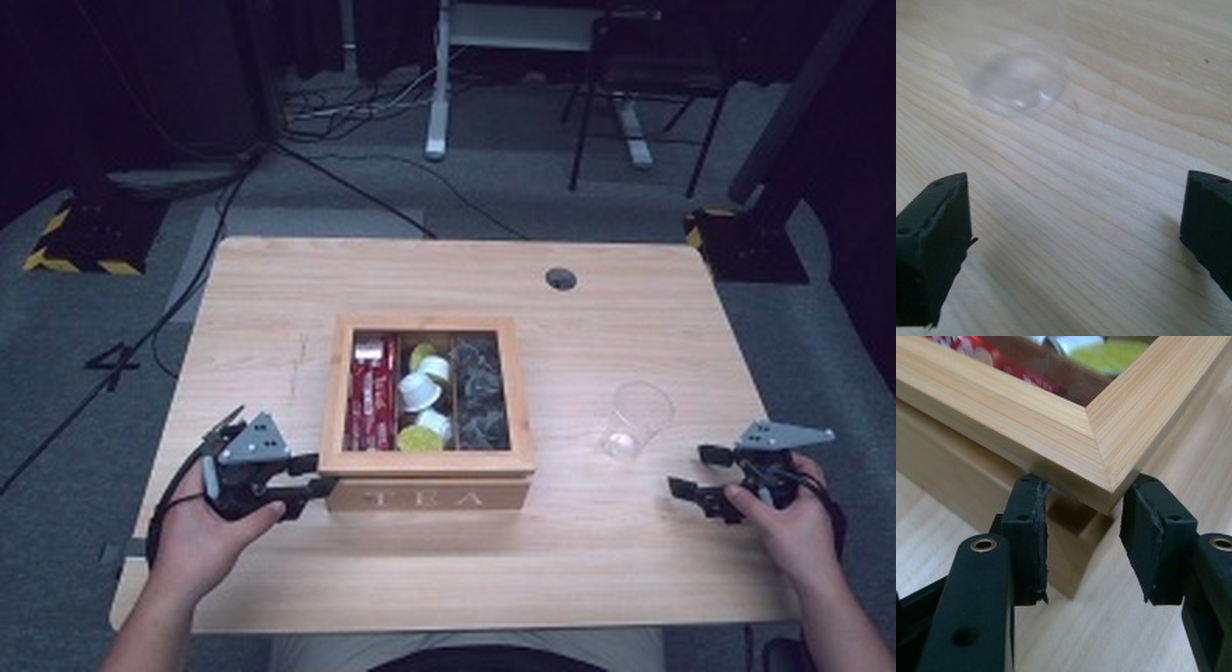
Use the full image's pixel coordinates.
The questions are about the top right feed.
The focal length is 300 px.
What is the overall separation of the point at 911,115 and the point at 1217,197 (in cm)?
13.7

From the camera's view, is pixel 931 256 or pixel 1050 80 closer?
pixel 931 256

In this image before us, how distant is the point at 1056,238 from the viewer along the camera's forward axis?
0.110 metres

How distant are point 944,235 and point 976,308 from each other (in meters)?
0.043

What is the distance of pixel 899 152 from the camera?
0.136 metres

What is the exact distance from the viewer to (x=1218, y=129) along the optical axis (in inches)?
5.11

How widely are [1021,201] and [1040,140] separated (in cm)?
2.9

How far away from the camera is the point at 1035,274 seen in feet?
0.343

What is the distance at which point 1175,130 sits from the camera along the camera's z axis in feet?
0.429

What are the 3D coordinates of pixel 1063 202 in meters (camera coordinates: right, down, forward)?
(0.000, 0.013, 0.118)

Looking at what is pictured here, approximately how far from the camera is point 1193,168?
0.121m

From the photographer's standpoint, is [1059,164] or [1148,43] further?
[1148,43]

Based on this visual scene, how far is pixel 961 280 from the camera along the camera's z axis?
4.13 inches

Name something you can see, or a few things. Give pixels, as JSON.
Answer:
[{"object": "clear cup", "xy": [1015, 77]}]

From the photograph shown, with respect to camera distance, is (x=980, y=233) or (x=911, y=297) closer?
(x=911, y=297)

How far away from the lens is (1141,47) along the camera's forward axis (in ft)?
0.522

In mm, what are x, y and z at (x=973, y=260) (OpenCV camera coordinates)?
(-33, 34, 108)

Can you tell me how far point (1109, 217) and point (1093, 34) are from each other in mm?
106
